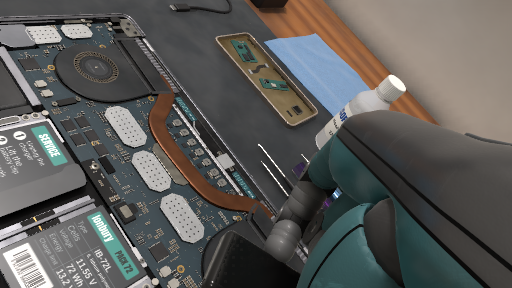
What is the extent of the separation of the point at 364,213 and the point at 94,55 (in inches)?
12.83

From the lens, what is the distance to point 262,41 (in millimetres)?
560

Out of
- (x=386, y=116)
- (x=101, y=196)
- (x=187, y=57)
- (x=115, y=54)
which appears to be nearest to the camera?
(x=386, y=116)

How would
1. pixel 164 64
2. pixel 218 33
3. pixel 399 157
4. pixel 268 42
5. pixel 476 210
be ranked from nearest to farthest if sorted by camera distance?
pixel 476 210 → pixel 399 157 → pixel 164 64 → pixel 218 33 → pixel 268 42

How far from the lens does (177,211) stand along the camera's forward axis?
0.30 meters

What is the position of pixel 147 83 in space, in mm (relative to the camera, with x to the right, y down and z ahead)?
(-101, -56, 368)

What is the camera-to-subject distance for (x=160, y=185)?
0.31 m

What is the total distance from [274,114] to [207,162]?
0.15 m

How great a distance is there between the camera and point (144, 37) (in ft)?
1.33

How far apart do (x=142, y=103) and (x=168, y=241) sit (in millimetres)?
131

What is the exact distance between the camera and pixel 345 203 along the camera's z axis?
15.7 centimetres

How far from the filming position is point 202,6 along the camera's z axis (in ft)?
1.74

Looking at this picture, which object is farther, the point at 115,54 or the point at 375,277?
the point at 115,54

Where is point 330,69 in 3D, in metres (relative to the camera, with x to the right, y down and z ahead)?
(0.118, -0.118, 0.623)

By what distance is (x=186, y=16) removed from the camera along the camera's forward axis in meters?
0.50

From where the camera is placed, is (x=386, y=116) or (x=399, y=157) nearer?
(x=399, y=157)

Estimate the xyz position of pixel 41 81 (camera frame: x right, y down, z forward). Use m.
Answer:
(-0.167, -0.049, 0.307)

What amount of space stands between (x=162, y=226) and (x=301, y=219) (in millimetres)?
142

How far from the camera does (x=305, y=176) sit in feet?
0.58

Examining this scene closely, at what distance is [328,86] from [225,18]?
0.585ft

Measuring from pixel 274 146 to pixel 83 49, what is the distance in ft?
0.69

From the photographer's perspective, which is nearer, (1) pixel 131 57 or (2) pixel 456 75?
(1) pixel 131 57

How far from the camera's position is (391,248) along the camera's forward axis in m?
0.08
